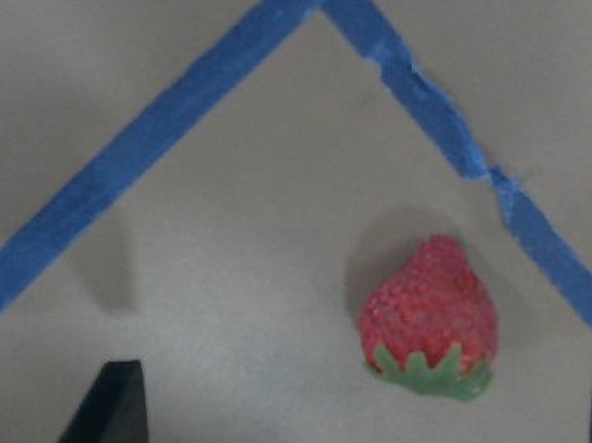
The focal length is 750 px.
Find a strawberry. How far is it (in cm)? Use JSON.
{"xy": [426, 325], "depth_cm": 16.1}
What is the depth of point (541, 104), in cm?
18.2
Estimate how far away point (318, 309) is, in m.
0.181
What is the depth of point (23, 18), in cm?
14.9
